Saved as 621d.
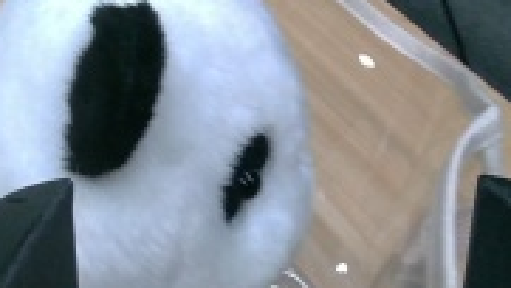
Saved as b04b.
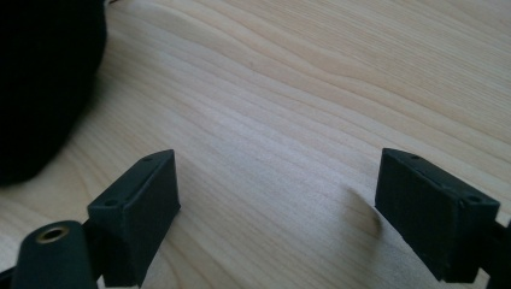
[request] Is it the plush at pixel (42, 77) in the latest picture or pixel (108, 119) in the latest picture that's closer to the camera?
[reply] plush at pixel (42, 77) in the latest picture
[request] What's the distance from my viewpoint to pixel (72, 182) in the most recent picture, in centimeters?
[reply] 10.5
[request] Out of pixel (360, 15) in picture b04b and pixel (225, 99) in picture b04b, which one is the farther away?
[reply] pixel (360, 15) in picture b04b
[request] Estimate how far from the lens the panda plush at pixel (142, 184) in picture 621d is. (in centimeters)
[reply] 14.1
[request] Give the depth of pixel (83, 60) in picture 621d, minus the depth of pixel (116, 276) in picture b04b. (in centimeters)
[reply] 7.1
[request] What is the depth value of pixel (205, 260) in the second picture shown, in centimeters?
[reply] 9.4
